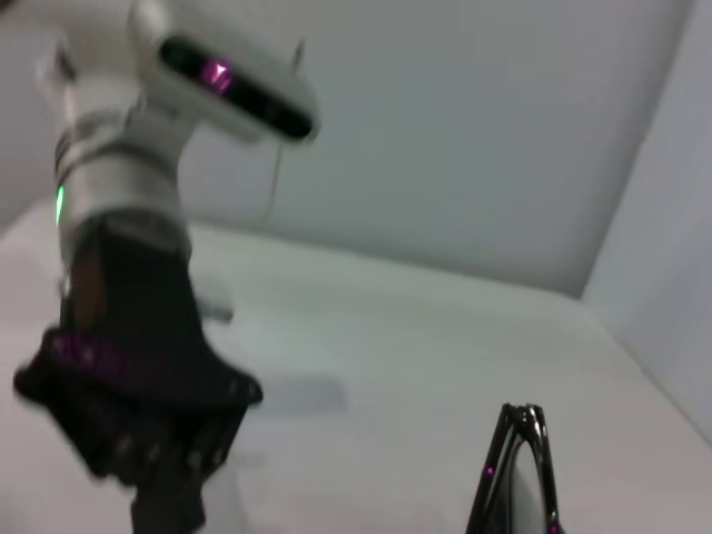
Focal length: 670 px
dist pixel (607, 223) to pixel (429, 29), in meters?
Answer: 0.322 meters
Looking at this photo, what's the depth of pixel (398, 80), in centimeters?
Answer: 69.3 centimeters
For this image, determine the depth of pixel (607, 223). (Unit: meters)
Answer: 0.813 meters
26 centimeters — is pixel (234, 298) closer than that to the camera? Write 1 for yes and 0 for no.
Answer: 0
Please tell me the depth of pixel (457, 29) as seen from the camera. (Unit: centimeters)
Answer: 68.2 centimeters
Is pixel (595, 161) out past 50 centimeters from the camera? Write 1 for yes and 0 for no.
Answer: 1
